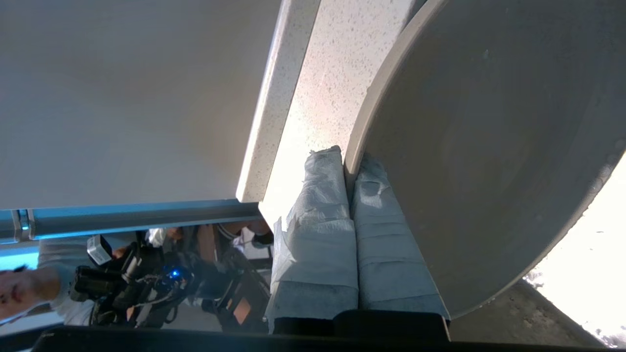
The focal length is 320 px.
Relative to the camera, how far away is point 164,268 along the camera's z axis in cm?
65.8

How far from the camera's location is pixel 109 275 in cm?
62.8

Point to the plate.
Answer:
[489, 147]

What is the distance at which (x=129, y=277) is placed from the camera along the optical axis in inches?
24.65

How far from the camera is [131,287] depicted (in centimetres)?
63.4

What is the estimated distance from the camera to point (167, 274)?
2.162ft

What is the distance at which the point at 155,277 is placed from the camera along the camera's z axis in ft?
2.133

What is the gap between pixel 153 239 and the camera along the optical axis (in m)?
0.644
